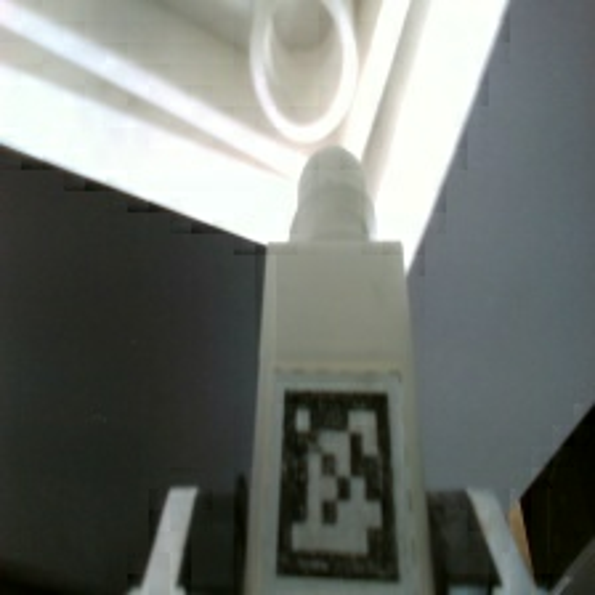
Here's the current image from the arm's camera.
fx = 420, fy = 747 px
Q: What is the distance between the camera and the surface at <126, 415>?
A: Relative to the camera, the surface at <126, 415> sits at a depth of 10.7 in.
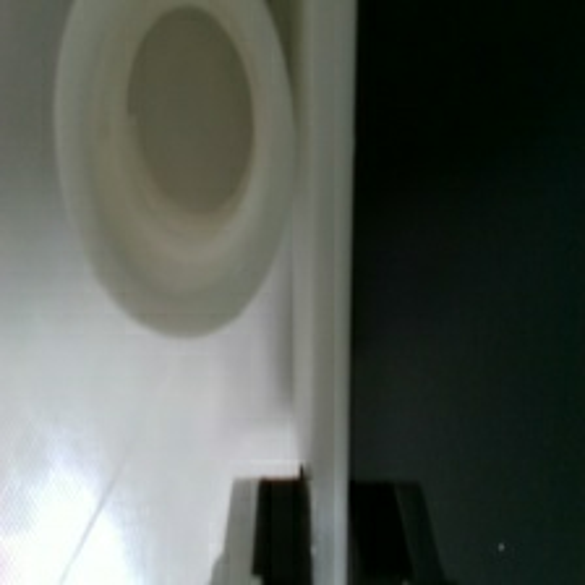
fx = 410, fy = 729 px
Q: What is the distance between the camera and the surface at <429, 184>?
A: Relative to the camera, the surface at <429, 184> sits at a depth of 4.5 in.
